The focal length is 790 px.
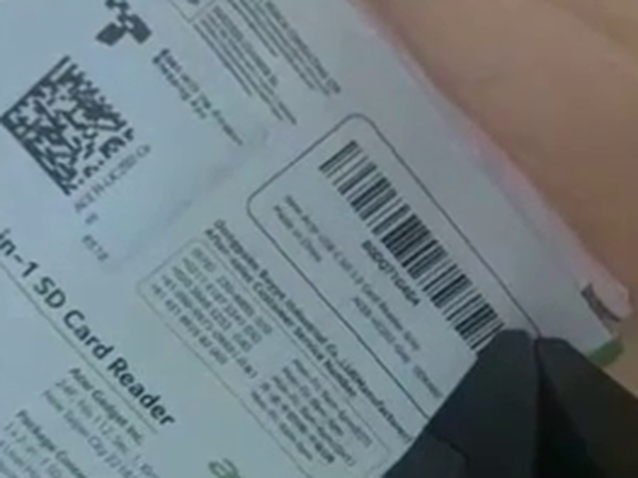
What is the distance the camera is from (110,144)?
0.368ft

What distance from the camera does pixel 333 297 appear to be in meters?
0.107

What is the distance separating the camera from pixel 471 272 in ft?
0.333

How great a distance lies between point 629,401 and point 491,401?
15mm

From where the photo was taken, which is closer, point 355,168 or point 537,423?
point 537,423

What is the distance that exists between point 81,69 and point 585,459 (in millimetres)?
82

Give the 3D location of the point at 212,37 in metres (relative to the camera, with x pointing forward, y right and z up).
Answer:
(0.108, -0.013, 0.026)

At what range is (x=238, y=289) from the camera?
0.110 m

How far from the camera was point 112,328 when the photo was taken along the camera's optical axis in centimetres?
11.5

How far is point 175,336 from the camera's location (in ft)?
0.370

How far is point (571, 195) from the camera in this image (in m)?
0.107

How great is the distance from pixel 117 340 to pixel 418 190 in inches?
1.83

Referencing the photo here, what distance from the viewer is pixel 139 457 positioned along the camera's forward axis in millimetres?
117

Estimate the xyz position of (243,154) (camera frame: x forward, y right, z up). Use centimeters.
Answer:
(10.8, -0.9, 1.1)

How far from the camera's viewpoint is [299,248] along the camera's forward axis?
0.350 ft

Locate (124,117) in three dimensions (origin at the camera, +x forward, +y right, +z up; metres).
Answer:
(0.111, -0.025, 0.016)

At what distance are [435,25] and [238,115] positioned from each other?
0.031 meters

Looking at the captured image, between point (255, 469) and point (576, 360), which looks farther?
point (255, 469)

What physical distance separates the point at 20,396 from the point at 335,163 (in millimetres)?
56

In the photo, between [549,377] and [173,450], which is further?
[173,450]

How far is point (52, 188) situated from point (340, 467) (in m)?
0.054
